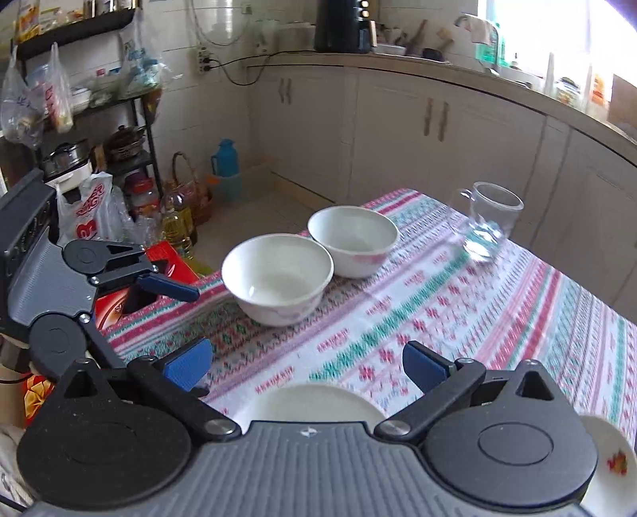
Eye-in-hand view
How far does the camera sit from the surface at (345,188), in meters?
I'd say 1.387 m.
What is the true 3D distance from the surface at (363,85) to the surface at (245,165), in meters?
It comes to 0.950 m.
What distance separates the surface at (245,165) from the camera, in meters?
Maybe 1.733 m.
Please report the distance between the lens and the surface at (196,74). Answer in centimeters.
Roughly 130.8 cm from the viewpoint.
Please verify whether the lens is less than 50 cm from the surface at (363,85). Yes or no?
No.
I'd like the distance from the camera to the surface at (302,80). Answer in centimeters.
Roughly 123.8 cm.
